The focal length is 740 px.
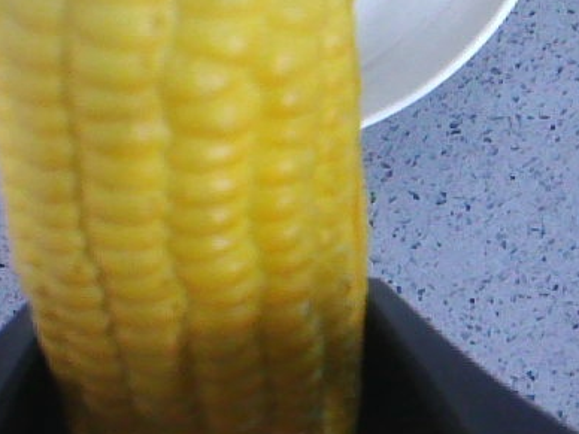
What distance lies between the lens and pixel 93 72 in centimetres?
7.0

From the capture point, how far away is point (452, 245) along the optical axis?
9.83 inches

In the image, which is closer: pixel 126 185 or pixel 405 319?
pixel 126 185

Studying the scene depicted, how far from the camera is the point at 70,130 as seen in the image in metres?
0.07

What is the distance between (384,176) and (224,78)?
0.592 ft

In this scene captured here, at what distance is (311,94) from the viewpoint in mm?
78

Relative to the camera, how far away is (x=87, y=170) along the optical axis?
7.6 centimetres

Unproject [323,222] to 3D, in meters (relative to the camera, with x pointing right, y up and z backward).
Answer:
(0.004, -0.001, -0.088)

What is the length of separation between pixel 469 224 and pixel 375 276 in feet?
0.11

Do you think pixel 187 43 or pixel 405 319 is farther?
pixel 405 319

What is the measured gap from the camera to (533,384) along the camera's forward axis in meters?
0.25

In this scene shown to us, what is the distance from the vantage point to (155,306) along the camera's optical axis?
84mm

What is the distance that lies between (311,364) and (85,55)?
4.8 cm

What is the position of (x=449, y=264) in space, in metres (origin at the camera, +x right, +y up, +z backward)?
(0.051, -0.015, -0.250)

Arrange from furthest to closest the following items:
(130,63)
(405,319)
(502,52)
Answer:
(502,52) > (405,319) > (130,63)

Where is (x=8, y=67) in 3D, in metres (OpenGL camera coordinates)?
(-0.029, 0.015, -0.072)

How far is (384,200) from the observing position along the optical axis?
24.9cm

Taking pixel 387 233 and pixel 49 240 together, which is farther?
pixel 387 233

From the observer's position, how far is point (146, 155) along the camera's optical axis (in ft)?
0.25

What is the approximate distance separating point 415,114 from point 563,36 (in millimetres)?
53

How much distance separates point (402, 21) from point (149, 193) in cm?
18.4

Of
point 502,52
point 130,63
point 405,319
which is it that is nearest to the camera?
point 130,63

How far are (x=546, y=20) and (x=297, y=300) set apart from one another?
0.638 ft
